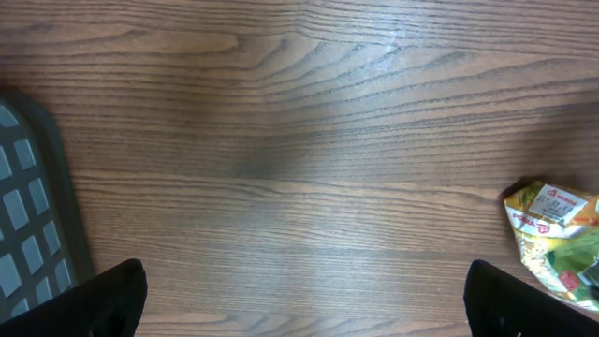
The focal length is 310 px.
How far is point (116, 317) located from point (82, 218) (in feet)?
0.899

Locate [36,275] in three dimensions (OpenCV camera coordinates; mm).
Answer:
(-204, 82, 232)

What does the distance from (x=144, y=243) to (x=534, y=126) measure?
389 mm

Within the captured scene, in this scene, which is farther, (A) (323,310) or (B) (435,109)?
(A) (323,310)

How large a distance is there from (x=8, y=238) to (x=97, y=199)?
0.086m

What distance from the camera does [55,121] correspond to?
0.268m

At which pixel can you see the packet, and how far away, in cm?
[557, 235], 25.6 cm

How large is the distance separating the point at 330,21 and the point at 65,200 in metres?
0.285

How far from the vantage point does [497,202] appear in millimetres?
294

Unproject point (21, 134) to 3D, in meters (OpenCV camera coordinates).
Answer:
(-0.215, -0.027, 0.231)

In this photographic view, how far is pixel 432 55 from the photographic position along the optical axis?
0.820 feet

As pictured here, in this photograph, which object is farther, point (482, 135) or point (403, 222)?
point (403, 222)

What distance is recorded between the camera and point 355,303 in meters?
0.335

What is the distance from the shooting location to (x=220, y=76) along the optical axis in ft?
0.838

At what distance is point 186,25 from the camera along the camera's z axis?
9.55 inches

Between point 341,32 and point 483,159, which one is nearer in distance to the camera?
point 341,32

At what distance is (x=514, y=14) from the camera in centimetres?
23.9

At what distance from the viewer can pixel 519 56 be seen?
250 mm
